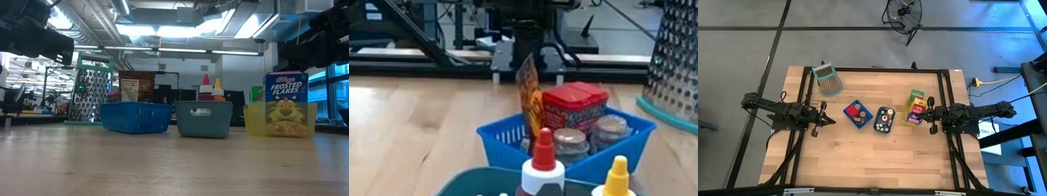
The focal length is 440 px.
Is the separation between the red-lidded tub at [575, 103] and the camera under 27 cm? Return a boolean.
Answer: false
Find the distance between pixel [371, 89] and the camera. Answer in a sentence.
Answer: The estimated depth of pixel [371, 89] from the camera is 69 cm.
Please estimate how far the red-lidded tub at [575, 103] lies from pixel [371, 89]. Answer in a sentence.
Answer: Measured point to point, the red-lidded tub at [575, 103] and pixel [371, 89] are 39 cm apart.
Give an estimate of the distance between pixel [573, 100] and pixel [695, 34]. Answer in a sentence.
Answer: Taking depth into account, pixel [573, 100] and pixel [695, 34] are 23 cm apart.
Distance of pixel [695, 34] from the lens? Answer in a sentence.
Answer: Pixel [695, 34] sits 56 cm from the camera.
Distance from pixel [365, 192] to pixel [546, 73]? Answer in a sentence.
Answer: Between pixel [546, 73] and pixel [365, 192], the distance is 39 cm.
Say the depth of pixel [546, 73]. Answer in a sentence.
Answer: Measured from the camera, pixel [546, 73] is 73 cm away.
